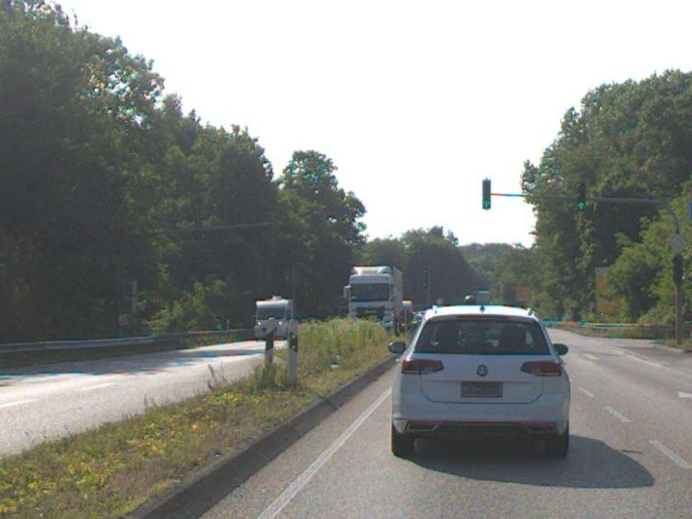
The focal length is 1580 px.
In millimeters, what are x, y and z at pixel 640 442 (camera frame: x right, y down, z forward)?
(3344, 1981, 17655)

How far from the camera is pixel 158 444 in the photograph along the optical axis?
1457 cm

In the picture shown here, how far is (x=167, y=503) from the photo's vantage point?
430 inches

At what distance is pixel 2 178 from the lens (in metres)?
56.6

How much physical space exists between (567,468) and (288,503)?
376 centimetres

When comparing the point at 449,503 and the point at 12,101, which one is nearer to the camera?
the point at 449,503

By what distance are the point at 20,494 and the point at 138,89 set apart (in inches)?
2789

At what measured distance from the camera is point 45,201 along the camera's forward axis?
5945 cm

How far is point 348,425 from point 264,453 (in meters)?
4.60

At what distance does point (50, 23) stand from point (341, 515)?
56.8 meters

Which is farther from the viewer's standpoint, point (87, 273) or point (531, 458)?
point (87, 273)

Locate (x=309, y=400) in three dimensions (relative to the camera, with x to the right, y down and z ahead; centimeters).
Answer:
(-50, 188, 2221)

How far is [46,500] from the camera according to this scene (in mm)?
10366

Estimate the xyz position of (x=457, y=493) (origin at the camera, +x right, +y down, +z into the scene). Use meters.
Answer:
(0.90, 1.81, 12.77)

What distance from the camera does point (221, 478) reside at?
12741mm

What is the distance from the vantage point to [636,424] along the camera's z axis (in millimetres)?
20127

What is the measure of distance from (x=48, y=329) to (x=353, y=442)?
54792 millimetres

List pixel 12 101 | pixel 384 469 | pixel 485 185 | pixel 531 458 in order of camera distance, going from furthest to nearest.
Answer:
pixel 485 185, pixel 12 101, pixel 531 458, pixel 384 469

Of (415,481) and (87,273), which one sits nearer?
(415,481)

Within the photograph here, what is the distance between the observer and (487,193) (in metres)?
64.0

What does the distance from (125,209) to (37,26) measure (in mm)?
22422

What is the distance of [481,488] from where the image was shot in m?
13.1

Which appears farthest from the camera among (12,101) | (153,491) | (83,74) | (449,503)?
(83,74)
